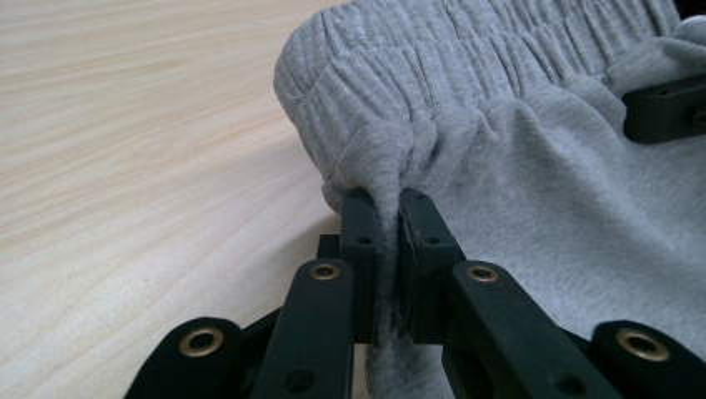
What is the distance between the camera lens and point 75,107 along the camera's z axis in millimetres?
194

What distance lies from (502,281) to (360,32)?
8.8 cm

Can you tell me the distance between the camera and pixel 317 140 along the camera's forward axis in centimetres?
11.4

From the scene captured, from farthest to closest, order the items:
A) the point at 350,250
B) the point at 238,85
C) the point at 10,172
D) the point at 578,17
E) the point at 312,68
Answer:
the point at 238,85 > the point at 10,172 > the point at 578,17 > the point at 312,68 > the point at 350,250

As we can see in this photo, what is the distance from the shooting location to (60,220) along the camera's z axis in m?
0.160

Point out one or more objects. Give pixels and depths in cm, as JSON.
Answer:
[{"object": "elastic waistband", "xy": [432, 75], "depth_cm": 11.9}]

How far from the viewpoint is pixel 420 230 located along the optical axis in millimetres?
83

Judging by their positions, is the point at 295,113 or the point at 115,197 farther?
the point at 115,197

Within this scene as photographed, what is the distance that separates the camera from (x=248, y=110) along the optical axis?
0.215 m

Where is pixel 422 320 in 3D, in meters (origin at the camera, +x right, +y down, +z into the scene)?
(0.015, 0.027, 0.080)

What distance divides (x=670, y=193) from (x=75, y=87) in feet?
0.966

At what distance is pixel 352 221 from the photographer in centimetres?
8.8

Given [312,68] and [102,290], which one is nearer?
[312,68]

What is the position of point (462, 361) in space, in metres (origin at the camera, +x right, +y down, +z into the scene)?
(0.021, 0.031, 0.070)

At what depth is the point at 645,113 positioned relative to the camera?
0.132m

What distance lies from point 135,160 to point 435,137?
6.06 inches

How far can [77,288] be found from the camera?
0.481 feet

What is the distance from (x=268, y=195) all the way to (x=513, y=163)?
117 millimetres
